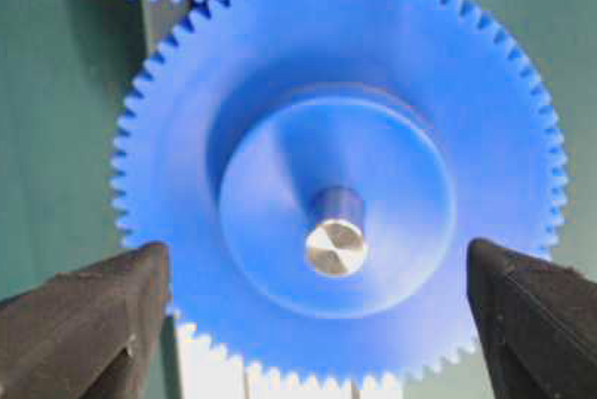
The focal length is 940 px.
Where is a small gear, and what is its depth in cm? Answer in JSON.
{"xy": [338, 123], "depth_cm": 19.1}
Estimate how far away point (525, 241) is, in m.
0.210
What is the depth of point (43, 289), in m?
0.132
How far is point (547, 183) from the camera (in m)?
0.205
